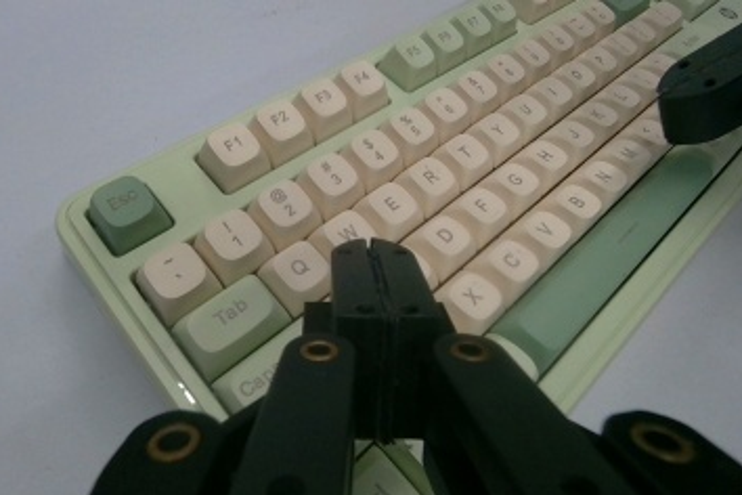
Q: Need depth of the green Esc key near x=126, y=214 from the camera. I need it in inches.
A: The green Esc key near x=126, y=214 sits 5.0 inches from the camera.
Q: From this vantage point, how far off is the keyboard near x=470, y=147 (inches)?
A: Looking through the camera, the keyboard near x=470, y=147 is about 6.4 inches away.
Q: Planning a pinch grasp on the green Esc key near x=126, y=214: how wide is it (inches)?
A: The real width of the green Esc key near x=126, y=214 is roughly 0.7 inches.
